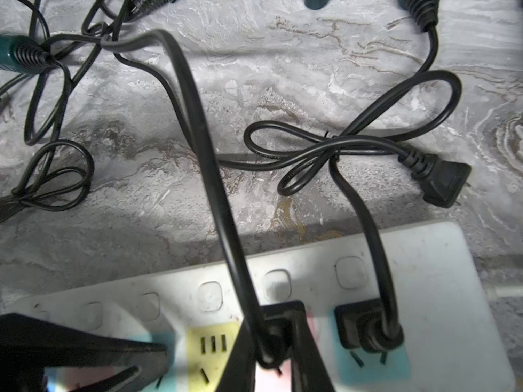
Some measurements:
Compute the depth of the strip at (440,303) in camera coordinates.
11.1 centimeters
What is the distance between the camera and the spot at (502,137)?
14.6 centimeters
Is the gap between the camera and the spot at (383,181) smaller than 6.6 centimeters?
no
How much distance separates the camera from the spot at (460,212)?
14.2 centimeters
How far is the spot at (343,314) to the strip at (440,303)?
4.8 centimeters
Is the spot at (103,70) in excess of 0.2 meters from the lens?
yes
